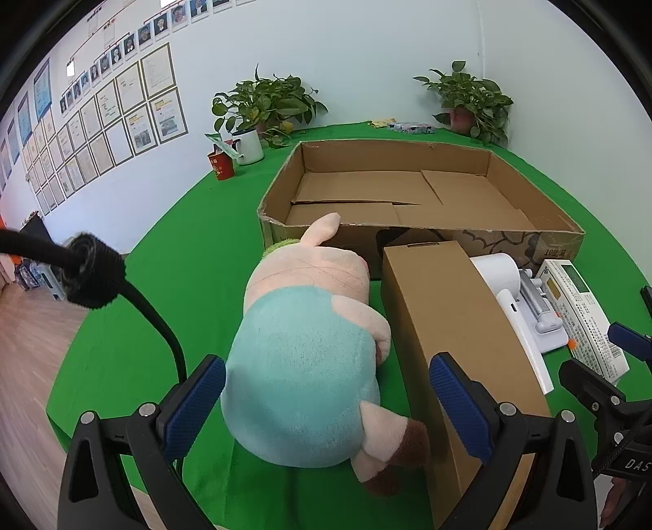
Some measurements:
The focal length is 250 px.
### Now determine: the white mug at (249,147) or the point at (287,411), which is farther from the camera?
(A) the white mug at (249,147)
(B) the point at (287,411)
(A) the white mug at (249,147)

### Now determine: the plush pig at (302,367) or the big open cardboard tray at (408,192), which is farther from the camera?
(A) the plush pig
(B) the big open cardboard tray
(B) the big open cardboard tray

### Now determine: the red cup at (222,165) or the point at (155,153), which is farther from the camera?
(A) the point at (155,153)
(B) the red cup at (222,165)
(A) the point at (155,153)

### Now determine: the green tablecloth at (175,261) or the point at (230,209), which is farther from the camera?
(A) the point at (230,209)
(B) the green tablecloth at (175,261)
(A) the point at (230,209)

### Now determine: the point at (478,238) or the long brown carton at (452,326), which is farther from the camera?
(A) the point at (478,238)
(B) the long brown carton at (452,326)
(A) the point at (478,238)

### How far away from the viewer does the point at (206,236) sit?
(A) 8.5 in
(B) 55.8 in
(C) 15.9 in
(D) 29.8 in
(C) 15.9 in

